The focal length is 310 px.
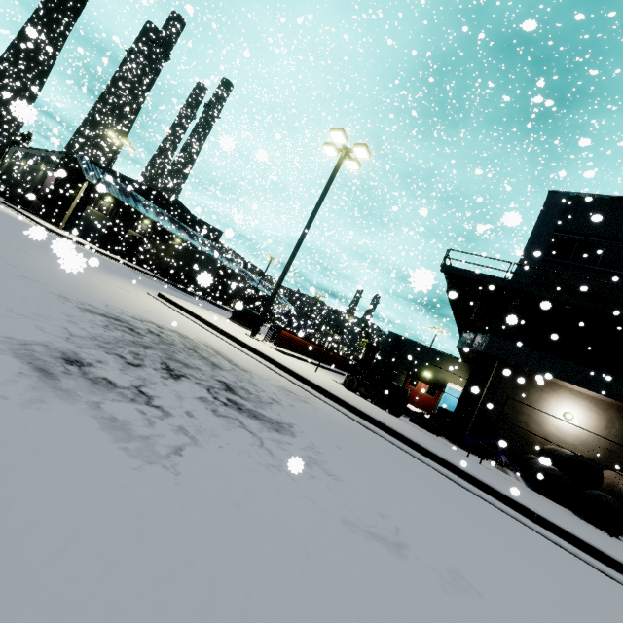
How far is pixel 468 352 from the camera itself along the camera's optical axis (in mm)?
18344

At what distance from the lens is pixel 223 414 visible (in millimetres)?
3945

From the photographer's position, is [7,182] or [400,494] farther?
[7,182]

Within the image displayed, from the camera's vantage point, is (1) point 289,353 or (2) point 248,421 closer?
(2) point 248,421

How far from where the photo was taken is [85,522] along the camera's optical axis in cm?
158

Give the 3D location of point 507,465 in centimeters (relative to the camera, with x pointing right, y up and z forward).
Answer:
(691, -544, 1098)

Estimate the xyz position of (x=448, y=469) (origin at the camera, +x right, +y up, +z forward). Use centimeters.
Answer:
(301, -348, 685)

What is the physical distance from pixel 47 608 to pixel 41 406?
1603 mm

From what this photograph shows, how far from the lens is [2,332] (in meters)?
3.23

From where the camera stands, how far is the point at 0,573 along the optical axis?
120 cm

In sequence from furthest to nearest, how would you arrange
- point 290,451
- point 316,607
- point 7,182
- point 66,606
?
point 7,182
point 290,451
point 316,607
point 66,606

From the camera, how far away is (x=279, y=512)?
247 centimetres

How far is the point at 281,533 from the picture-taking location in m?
2.23

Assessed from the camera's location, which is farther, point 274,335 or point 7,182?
point 7,182

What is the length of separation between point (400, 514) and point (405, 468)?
229cm

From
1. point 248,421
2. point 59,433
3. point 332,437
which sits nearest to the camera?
point 59,433

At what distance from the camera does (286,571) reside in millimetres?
1893

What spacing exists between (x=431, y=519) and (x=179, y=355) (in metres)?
4.71

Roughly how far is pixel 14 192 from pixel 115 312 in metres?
50.8

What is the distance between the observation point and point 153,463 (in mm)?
2291

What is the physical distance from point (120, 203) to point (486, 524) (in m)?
45.4

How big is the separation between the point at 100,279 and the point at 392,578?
12.1m

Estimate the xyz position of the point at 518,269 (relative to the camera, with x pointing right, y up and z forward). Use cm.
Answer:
(1169, 239, 1761)
